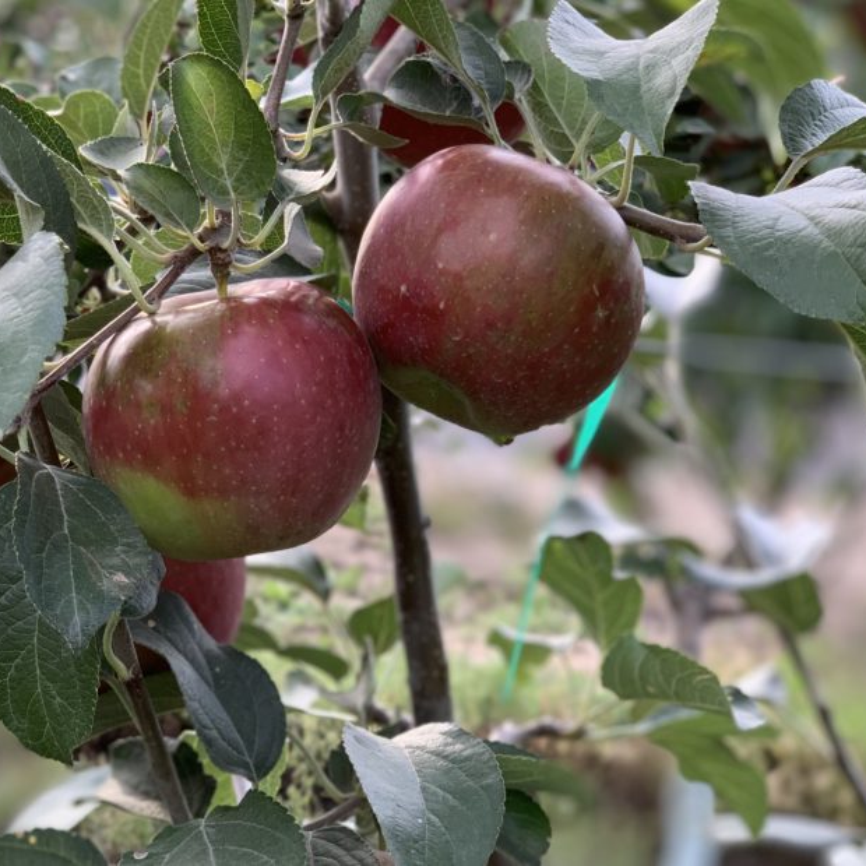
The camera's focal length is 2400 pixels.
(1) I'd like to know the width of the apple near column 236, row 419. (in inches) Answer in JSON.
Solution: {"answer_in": 3.0}
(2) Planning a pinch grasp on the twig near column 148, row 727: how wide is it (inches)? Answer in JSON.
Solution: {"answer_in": 0.2}
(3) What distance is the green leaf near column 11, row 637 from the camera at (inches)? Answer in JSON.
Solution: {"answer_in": 23.5}
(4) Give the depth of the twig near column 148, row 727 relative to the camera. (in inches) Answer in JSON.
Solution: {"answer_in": 25.9}
